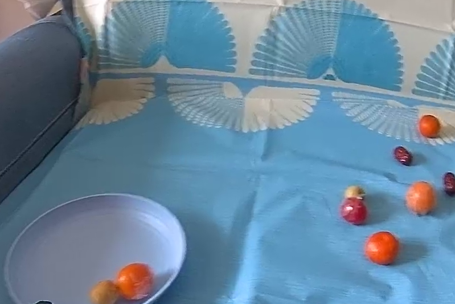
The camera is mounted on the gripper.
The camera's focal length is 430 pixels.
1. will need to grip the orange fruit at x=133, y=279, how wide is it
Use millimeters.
About 37 mm
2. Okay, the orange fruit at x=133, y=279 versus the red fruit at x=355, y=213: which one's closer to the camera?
The orange fruit
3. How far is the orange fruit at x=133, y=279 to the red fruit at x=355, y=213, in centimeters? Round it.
About 26 cm
